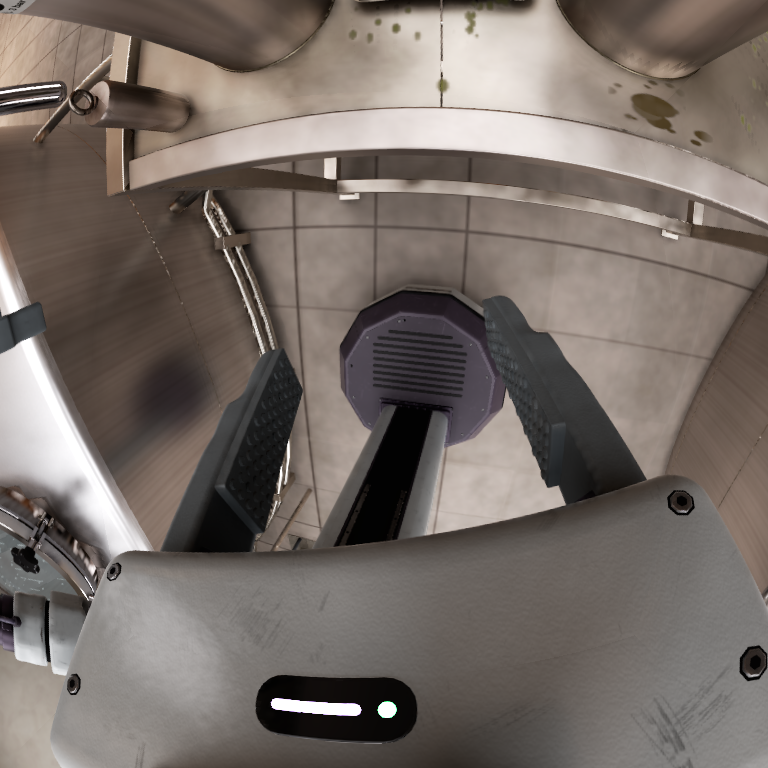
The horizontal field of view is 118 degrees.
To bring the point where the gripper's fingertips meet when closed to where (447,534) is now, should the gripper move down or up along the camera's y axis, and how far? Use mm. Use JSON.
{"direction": "down", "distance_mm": 38}

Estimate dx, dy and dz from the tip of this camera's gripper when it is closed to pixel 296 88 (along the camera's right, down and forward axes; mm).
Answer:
(-83, -261, 120)

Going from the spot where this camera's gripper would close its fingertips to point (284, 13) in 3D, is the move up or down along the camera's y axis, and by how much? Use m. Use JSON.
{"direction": "up", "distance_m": 0.287}

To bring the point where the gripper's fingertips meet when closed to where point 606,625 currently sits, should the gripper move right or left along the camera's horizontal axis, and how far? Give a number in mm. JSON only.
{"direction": "right", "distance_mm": 23}

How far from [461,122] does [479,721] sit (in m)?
0.334

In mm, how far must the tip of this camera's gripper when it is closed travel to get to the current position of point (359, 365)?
974

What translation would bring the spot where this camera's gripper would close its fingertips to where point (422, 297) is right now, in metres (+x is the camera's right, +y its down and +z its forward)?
(0.109, -0.229, 0.890)

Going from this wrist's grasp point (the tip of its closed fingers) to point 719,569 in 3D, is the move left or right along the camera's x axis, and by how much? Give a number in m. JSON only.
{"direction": "right", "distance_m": 0.039}

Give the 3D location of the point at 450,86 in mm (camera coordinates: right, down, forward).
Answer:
(56, -251, 240)

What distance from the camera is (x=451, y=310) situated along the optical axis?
100.7cm

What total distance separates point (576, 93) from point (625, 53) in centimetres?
6.2

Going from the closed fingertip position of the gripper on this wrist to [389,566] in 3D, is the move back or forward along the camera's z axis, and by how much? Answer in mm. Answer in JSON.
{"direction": "back", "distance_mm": 101}

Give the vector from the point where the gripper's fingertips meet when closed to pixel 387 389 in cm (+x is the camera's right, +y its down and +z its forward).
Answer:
(1.0, 3.3, 98.3)

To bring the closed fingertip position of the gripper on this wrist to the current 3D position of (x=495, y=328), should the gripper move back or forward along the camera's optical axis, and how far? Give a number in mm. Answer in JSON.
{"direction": "back", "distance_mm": 29}

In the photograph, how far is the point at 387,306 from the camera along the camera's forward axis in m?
1.056

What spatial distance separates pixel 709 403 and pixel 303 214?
5.355 ft

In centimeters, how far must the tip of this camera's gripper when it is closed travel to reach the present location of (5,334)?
25.9

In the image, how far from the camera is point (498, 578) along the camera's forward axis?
3.9 cm

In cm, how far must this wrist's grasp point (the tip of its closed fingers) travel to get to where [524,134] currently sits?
23.4

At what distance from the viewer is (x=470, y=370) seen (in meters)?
1.036
